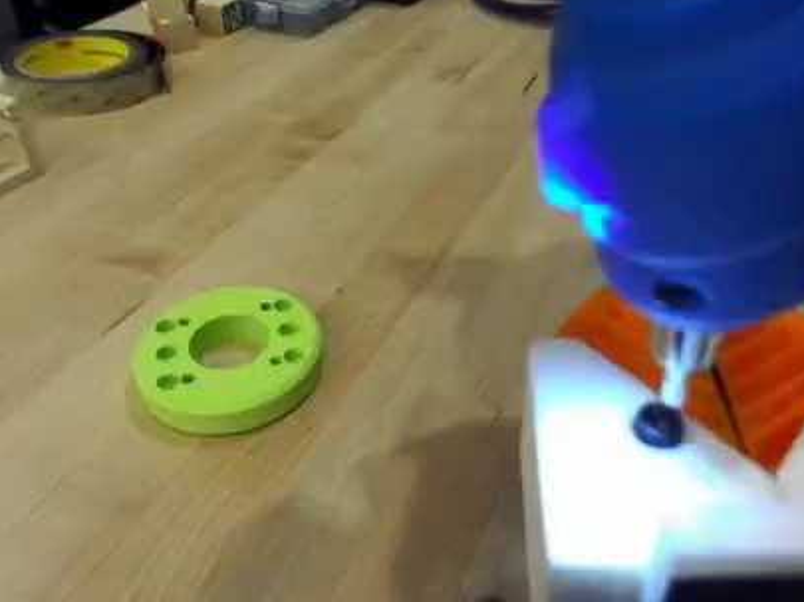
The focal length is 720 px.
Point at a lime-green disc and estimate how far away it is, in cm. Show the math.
Location: (209, 400)
Opposite edges: (134, 360), (318, 360)
Apparent size = 318 − 134 = 184 px
Actual size ≈ 8.6 cm
Depth = focal length × actual size / apparent size = 720 × 8.6 / 184 = 33.7 cm
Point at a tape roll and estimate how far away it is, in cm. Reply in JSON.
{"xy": [76, 72], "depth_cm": 58.2}
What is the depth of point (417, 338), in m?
0.396
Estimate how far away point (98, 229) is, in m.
0.450
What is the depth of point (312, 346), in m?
0.360
